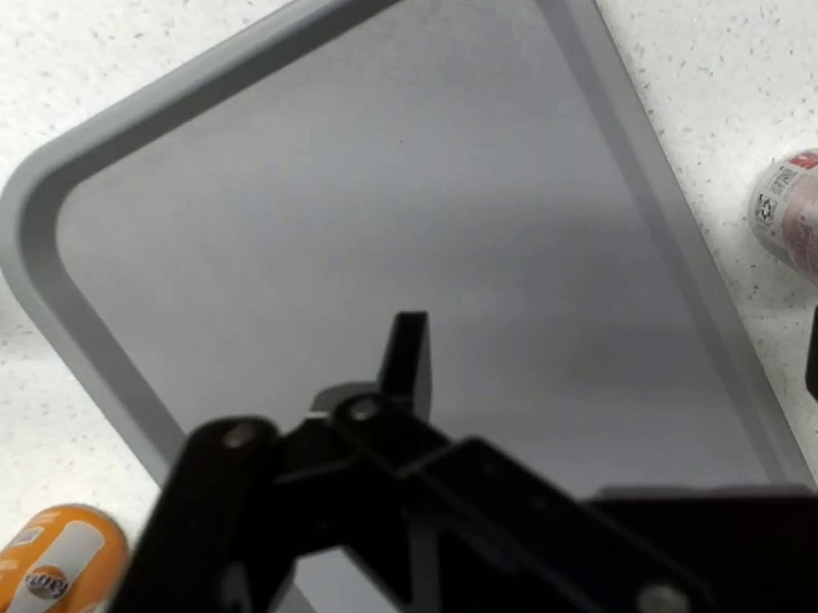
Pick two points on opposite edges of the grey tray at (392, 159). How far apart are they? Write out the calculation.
Actual span ≈ 30.2 cm
Edges: (120, 431), (674, 178)
Span in pixels = sqrt((674 - 120)^2 + (431 - 178)^2) = 609 px
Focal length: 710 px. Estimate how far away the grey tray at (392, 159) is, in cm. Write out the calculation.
Distance from the camera = focal length * actual span / span in pixels = 710 * 30.2 / 609 = 35.2 cm
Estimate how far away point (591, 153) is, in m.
0.340
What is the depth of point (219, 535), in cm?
8.5
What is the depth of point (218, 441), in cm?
10.4
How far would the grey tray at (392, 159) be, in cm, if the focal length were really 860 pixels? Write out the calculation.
Distance from the camera = focal length * actual span / span in pixels = 860 * 30.2 / 609 = 42.6 cm
